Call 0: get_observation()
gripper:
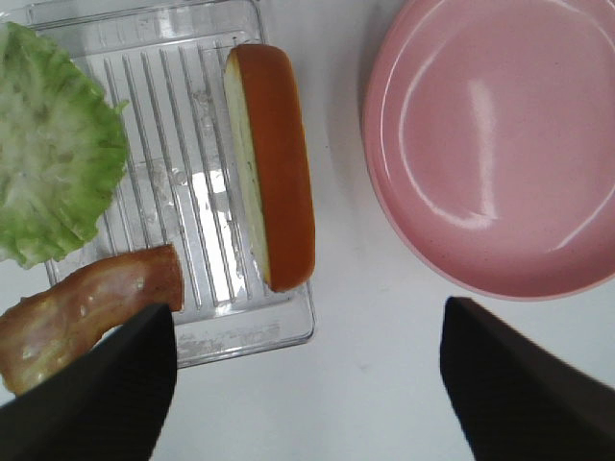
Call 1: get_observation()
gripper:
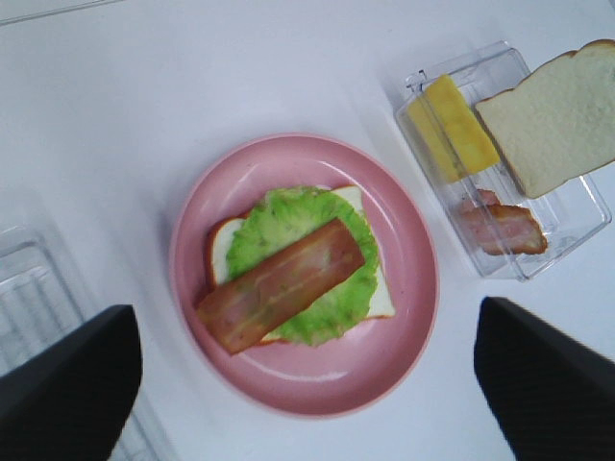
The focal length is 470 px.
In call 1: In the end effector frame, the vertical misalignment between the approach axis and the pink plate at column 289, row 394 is 0.17 m down.
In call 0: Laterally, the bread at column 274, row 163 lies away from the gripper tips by 0.01 m left.
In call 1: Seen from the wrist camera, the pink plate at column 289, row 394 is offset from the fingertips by 0.01 m left.
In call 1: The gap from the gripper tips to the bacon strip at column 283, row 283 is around 0.21 m.
